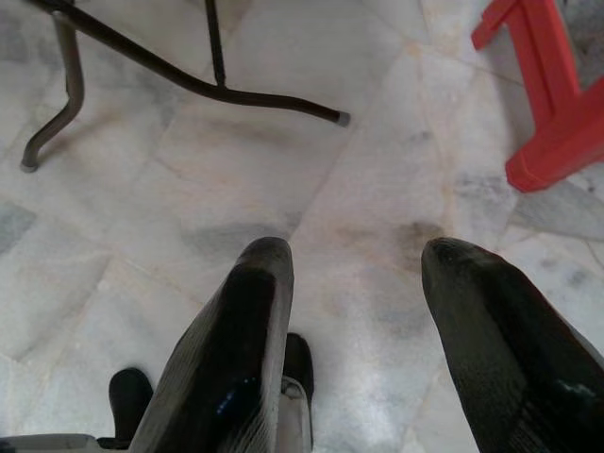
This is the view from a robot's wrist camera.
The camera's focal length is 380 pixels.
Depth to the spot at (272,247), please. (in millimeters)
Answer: 88 mm.
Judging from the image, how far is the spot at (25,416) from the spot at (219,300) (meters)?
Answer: 0.814 m.
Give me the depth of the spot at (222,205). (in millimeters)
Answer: 703 mm.
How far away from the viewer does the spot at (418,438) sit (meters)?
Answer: 0.609 m.
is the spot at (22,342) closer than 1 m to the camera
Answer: Yes.
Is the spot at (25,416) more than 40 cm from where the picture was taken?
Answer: Yes.
